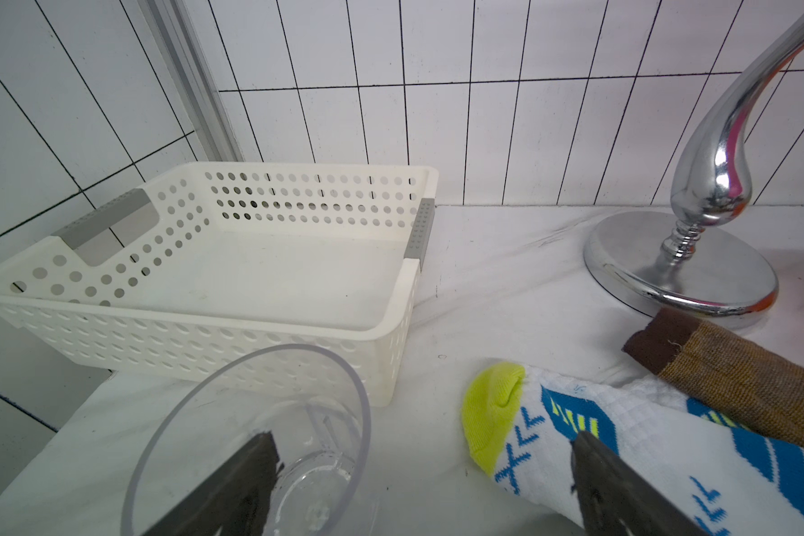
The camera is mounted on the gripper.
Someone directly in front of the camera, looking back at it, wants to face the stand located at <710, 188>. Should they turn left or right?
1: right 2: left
2
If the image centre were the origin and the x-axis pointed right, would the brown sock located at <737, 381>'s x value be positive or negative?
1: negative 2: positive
2
